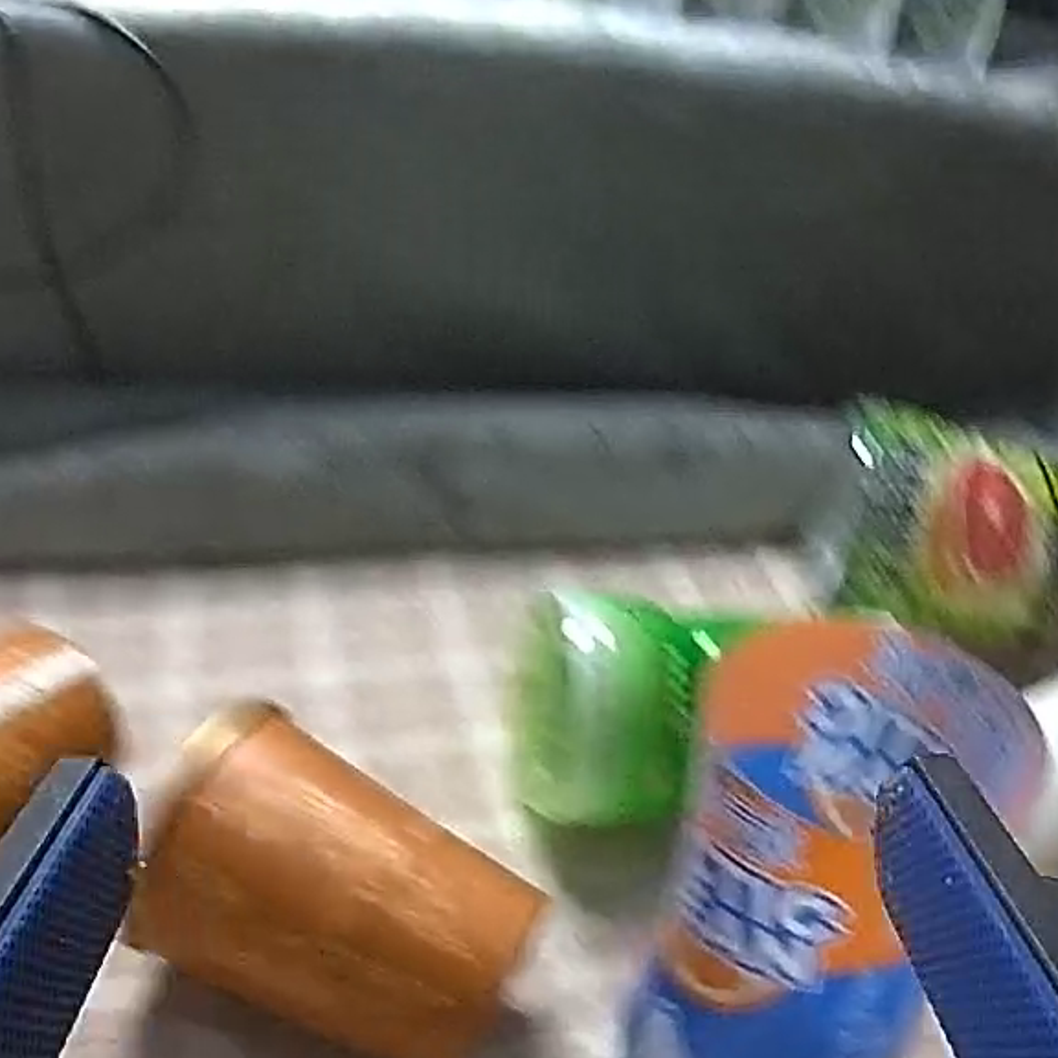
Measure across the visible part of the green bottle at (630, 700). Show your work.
Actual size ≈ 6.5 cm
Opposite edges: (612, 829), (644, 602)
Size in the image = √((644 - 612)² + (829 - 602)²) = 229 px
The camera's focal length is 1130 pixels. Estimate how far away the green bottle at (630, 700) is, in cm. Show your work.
Distance = focal length × actual size / size in the image = 1130 × 6.5 / 229 = 32.1 cm
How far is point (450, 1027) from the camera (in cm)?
22.2
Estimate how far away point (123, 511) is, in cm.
39.4
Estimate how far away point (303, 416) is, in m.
0.42
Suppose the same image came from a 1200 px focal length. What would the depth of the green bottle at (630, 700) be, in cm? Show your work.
Distance = focal length × actual size / size in the image = 1200 × 6.5 / 229 = 34.1 cm
